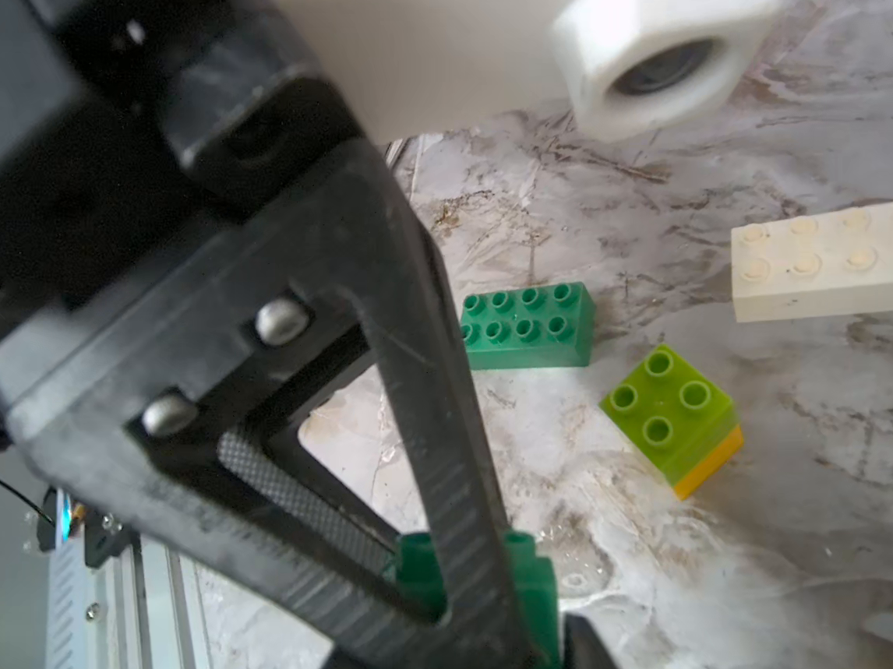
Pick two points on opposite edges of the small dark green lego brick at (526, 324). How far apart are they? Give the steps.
True size: about 3.5 cm
Edge pixels: (526, 288), (528, 367)
Size in pixels = sqrt((528 - 526)^2 + (367 - 288)^2) = 79 px
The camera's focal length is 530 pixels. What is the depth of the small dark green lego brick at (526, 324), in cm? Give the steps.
Depth = focal length * true size / size in pixels = 530 * 3.5 / 79 = 23.5 cm
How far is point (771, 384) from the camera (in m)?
0.200
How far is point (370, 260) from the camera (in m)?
0.070
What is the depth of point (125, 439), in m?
0.071
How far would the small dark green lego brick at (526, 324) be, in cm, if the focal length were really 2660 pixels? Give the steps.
Depth = focal length * true size / size in pixels = 2660 * 3.5 / 79 = 117.8 cm
